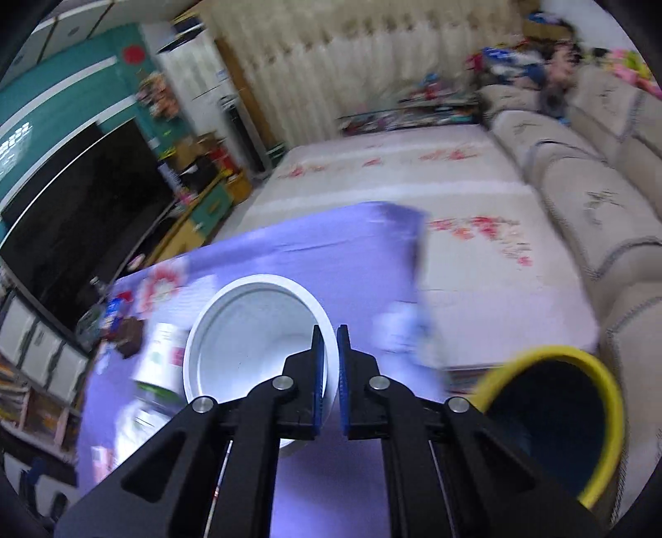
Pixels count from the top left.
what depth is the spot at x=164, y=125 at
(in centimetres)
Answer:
170.4
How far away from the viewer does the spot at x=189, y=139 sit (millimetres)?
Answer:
1688
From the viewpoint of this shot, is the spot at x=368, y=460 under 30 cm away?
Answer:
Yes.
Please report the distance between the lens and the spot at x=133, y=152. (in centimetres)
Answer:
131.8
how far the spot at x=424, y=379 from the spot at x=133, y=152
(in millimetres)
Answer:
2138
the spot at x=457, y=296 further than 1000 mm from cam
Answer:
No.
